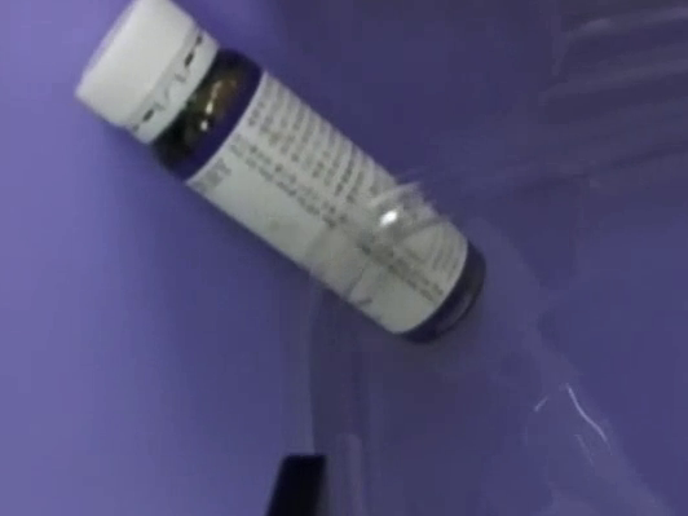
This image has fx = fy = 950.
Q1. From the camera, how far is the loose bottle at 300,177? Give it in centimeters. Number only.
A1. 16.5

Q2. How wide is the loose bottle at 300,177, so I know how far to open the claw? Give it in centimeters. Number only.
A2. 2.4

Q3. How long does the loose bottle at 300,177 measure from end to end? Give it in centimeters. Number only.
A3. 8.0

